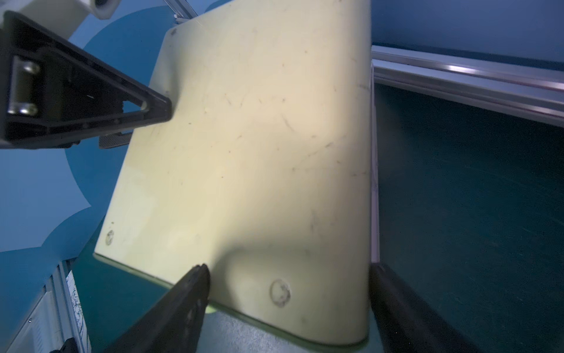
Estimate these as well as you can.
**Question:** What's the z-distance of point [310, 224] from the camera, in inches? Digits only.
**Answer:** 3.5

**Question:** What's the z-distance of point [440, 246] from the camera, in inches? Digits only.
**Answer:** 9.3

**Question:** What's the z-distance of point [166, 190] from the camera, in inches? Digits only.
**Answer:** 5.2

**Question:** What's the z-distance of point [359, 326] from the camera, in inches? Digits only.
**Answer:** 3.0

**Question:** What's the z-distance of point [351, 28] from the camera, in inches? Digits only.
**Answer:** 4.1

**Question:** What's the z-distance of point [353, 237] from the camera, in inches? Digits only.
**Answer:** 3.2

